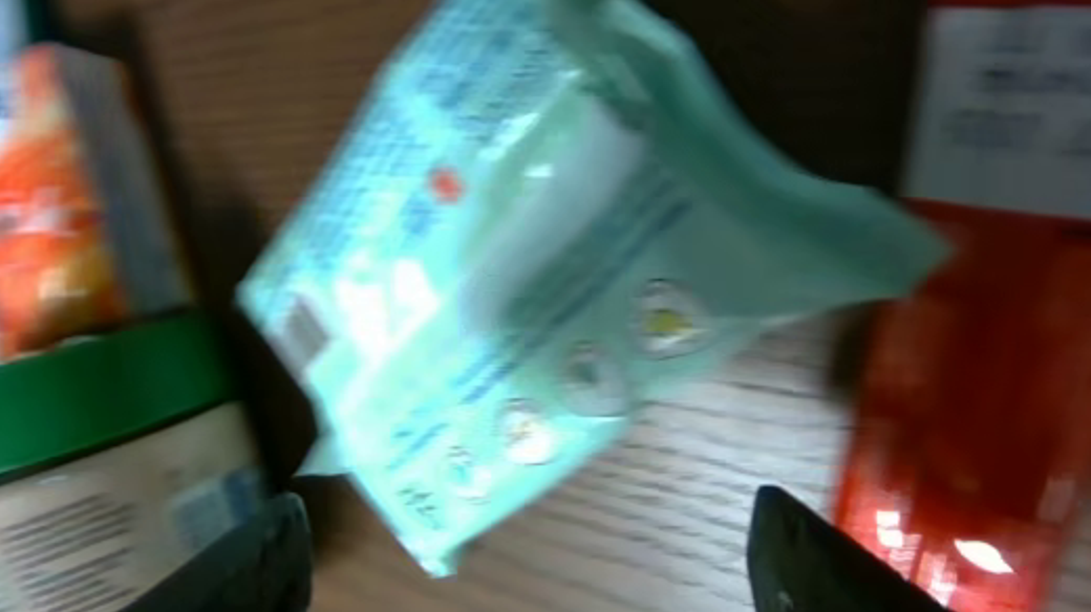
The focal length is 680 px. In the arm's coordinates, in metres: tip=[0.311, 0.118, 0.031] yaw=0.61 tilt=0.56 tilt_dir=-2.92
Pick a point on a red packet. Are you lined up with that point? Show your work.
Red packet: pixel (1054, 141)
Spot straight below the gripper: (634, 437)
Error right in the picture ≈ 0.057 m
Error up in the picture ≈ 0.057 m
Picture right, in the arm's axes = (cos(yaw), sin(yaw)) = (cos(0.61), sin(0.61)) = (0.820, 0.573)
Picture up, in the arm's axes = (-sin(yaw), cos(yaw)) = (-0.573, 0.820)
Move = error right · picture right + error up · picture up = 0.057 · (0.820, 0.573) + 0.057 · (-0.573, 0.820) = (0.014, 0.079) m
New position = tip + move = (0.311, 0.118) + (0.014, 0.079) = (0.325, 0.197) m
Length of the move = √(0.014² + 0.079²) = 0.080 m
Lined up (within 0.02 m)? 0.080 ≥ 0.02, so no
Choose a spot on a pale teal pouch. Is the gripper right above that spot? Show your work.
Pale teal pouch: pixel (554, 235)
Spot straight below the gripper: (634, 437)
Error right in the picture ≈ -0.004 m
Error up in the picture ≈ 0.043 m
Picture right, in the arm's axes = (cos(yaw), sin(yaw)) = (cos(0.61), sin(0.61)) = (0.820, 0.573)
Picture up, in the arm's axes = (-sin(yaw), cos(yaw)) = (-0.573, 0.820)
Move = error right · picture right + error up · picture up = -0.004 · (0.820, 0.573) + 0.043 · (-0.573, 0.820) = (-0.028, 0.033) m
New position = tip + move = (0.311, 0.118) + (-0.028, 0.033) = (0.283, 0.151) m
Length of the move = √((-0.028)² + 0.033²) = 0.043 m
Lined up (within 0.02 m)? 0.043 ≥ 0.02, so no
